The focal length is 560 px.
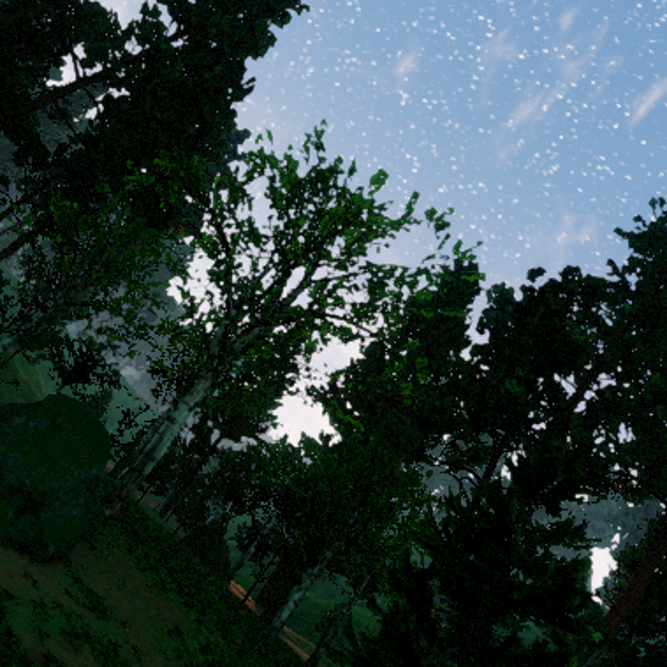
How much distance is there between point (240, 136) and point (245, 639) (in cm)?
6617

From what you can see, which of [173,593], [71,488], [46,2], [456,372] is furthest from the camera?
[46,2]

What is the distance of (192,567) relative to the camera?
2598 centimetres

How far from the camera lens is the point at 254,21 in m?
42.1

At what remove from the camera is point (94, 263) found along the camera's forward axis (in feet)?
97.2

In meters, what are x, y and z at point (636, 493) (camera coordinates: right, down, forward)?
(23.70, 12.42, 50.47)

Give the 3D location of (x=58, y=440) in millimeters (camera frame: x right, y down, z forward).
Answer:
(-11045, 4183, 21616)

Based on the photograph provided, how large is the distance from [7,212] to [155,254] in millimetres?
13927

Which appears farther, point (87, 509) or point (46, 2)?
point (46, 2)

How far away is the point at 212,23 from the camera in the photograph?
38.9 m

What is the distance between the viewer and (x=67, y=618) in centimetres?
1662

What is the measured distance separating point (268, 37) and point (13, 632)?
46495 millimetres

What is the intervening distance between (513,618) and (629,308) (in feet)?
114

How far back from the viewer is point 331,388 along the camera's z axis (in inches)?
2283

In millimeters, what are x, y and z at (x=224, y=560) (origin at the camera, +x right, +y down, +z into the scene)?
(-7946, 15473, 40019)

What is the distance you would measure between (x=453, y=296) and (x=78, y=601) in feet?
162

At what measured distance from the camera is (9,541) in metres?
18.1

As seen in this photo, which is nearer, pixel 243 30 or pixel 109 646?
pixel 109 646

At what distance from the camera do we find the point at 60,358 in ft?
123

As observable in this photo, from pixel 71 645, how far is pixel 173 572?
896cm

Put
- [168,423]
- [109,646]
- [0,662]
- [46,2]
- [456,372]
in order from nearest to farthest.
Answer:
1. [0,662]
2. [109,646]
3. [168,423]
4. [456,372]
5. [46,2]

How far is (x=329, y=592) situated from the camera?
236ft

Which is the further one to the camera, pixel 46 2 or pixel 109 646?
pixel 46 2
